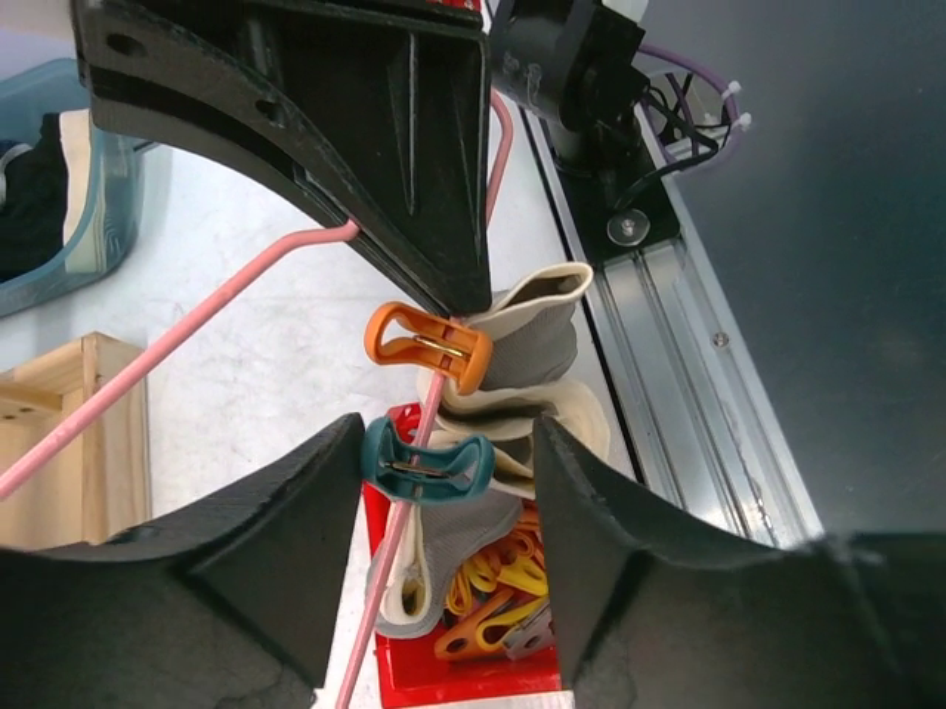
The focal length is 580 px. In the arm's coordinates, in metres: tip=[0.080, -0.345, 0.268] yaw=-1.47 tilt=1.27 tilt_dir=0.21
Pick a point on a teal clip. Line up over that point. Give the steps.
Teal clip: pixel (422, 476)
Where the gripper would land: (501, 462)
Offset right in the image ≈ -0.010 m
Offset up in the image ≈ -0.011 m
Image right, in the arm's axes = (cos(yaw), sin(yaw)) = (cos(-1.47), sin(-1.47)) = (0.101, -0.995)
Image up, in the arm's axes = (-sin(yaw), cos(yaw)) = (0.995, 0.101)
Move = offset right × image right + offset up × image up = -0.010 × (0.101, -0.995) + (-0.011) × (0.995, 0.101) = (-0.012, 0.009) m
Goal = tip + move = (0.080, -0.345) + (-0.012, 0.009) = (0.068, -0.336) m
Distance to move = √((-0.012)² + 0.009²) = 0.015 m
Lined up before moving (within 0.02 m)? 0.015 < 0.02, so yes
